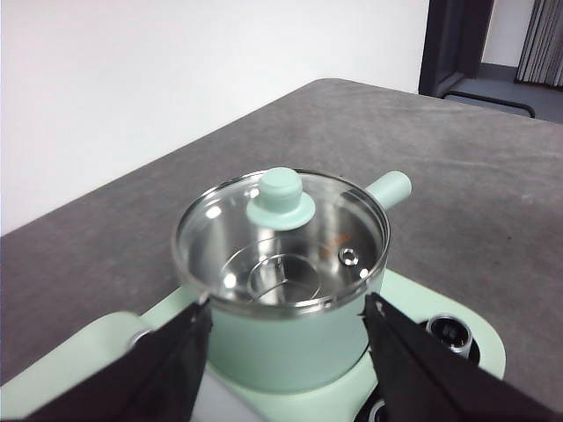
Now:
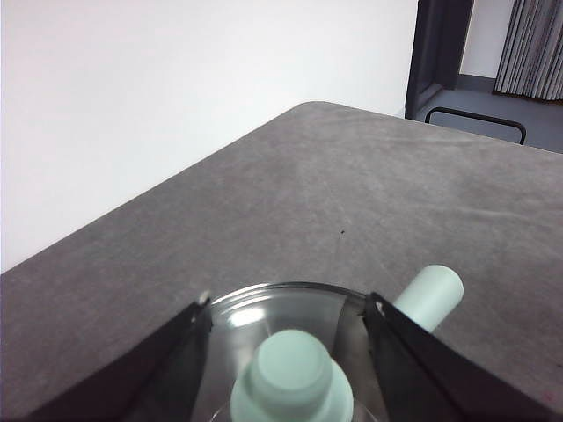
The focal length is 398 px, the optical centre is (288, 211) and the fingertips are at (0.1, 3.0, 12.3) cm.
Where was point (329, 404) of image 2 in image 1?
[300, 206]
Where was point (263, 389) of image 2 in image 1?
[264, 190]
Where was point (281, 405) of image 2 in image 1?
[272, 196]
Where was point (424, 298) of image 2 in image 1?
[382, 188]
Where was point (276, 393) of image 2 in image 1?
[270, 188]
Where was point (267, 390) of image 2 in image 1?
[266, 189]
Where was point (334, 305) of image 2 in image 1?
[316, 184]
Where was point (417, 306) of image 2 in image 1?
[376, 192]
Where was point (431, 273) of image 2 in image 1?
[390, 176]
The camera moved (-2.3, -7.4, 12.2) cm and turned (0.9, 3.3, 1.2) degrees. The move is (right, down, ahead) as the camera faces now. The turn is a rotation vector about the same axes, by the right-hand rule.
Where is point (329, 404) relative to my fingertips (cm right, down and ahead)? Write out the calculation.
Same point in image 1: (300, 206)
Lens distortion: small
Corrected for the turn = (300, 206) rotated by (-0.9, -3.3, -1.2) degrees = (277, 212)
Shift in y = 212 − 404 = -192 px
Pixels from centre = 212 − 211 = 1 px
Depth = (focal length × move down − pixels from centre × move ahead) ÷ shift = (398 × (-7.4) − 1 × 12.2) ÷ (-192) = (-2945.2 − 12.2) ÷ (-192) = -2957.4 ÷ (-192) = 15.4 cm
Right of the camera = (x − centre x) × depth ÷ focal length = (329 − 288) × 15.4 ÷ 398 = 1.6 cm
Down from the camera = (y − centre y) × depth ÷ focal length = (404 − 211) × 15.4 ÷ 398 = 7.5 cm
Offset = (right, down, depth) − fingertips = (1.6, 7.5, 15.4) − (0.1, 3.0, 12.3) = (1.5, 4.5, 3.1) cm
If I closed now, would that point be between the fingertips? no
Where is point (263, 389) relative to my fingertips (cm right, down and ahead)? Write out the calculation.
Same point in image 1: (264, 190)
Lens distortion: small
Corrected for the turn = (264, 190) rotated by (-0.9, -3.3, -1.2) degrees = (241, 197)
Shift in y = 197 − 389 = -192 px
Pixels from centre = 197 − 211 = -14 px
Depth = (focal length × move down − pixels from centre × move ahead) ÷ shift = (398 × (-7.4) − (-14) × 12.2) ÷ (-192) = (-2945.2 − (-170.8)) ÷ (-192) = -2774.4 ÷ (-192) = 14.5 cm
Right of the camera = (x − centre x) × depth ÷ focal length = (263 − 288) × 14.5 ÷ 398 = -0.9 cm
Down from the camera = (y − centre y) × depth ÷ focal length = (389 − 211) × 14.5 ÷ 398 = 6.5 cm
Offset = (right, down, depth) − fingertips = (-0.9, 6.5, 14.5) − (0.1, 3.0, 12.3) = (-1.0, 3.5, 2.2) cm
If I closed now, would that point be between the fingertips? no
